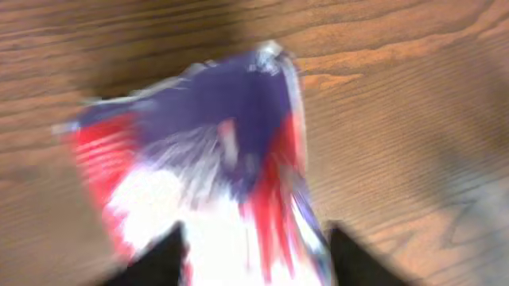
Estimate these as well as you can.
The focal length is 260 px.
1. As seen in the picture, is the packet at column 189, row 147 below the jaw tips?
No.
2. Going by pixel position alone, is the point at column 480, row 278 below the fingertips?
Yes.
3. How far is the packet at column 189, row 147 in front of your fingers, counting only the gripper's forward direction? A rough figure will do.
10 centimetres.
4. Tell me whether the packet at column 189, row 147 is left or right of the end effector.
Left.
